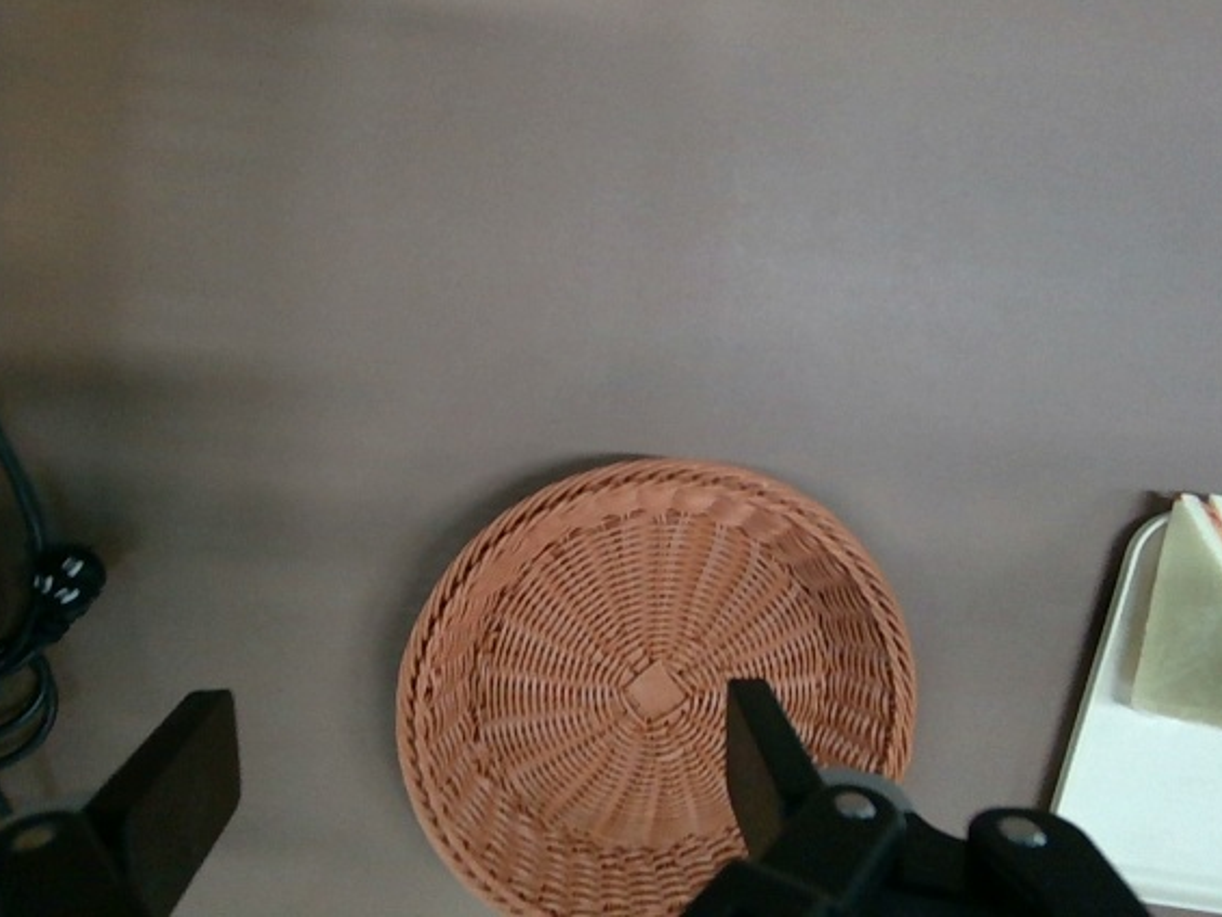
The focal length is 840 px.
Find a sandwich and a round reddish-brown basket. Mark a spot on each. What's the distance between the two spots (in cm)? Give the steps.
Sandwich: pixel (1210, 667), depth ≈ 52.3 cm
Round reddish-brown basket: pixel (580, 641), depth ≈ 50.3 cm
Offset across the image ≈ 39.5 cm
Depth offset = 52.3 − 50.3 = 2.0 cm
Straight-line distance = √(offset across the image² + depth offset²) = √(39.5² + 2.0²) = 39.6 cm
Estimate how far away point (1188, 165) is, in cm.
50.7
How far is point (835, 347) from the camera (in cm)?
50.3
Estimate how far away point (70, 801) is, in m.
0.502
